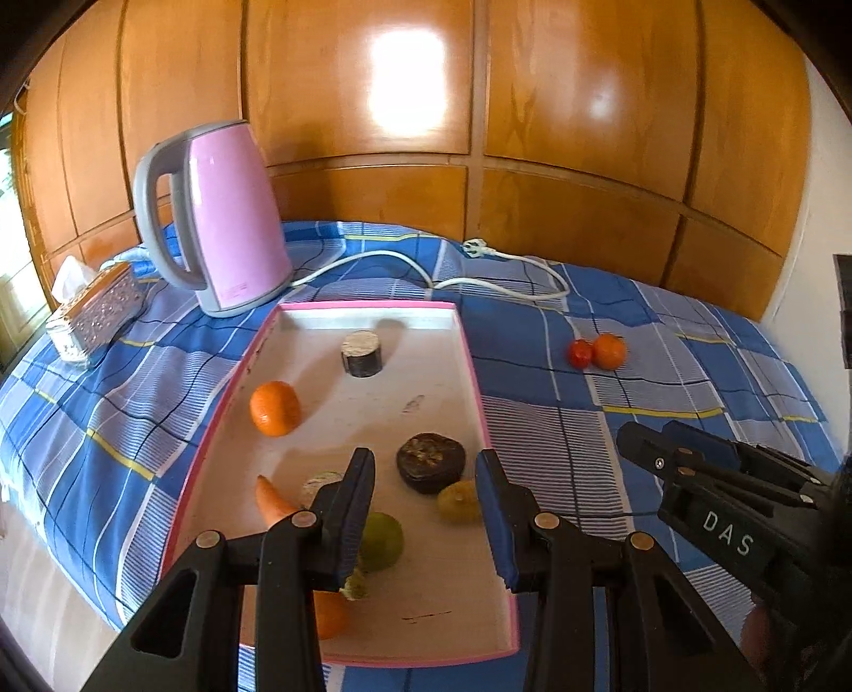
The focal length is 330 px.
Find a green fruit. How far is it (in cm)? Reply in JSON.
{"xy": [380, 541], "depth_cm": 14.5}
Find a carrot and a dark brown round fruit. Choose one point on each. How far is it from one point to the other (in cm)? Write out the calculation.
Carrot: pixel (273, 504), depth ≈ 15.8 cm
Dark brown round fruit: pixel (431, 462), depth ≈ 18.7 cm
Difference across the image ≈ 9.0 cm
Depth difference = 18.7 - 15.8 = 2.9 cm
Total distance = √(difference across the image² + depth difference²) = √(9.0² + 2.9²) = 9.5 cm
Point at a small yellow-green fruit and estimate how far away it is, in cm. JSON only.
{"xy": [458, 501], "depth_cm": 16.8}
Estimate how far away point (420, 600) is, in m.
0.14
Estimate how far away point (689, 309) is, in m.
0.41
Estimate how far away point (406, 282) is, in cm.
36.2
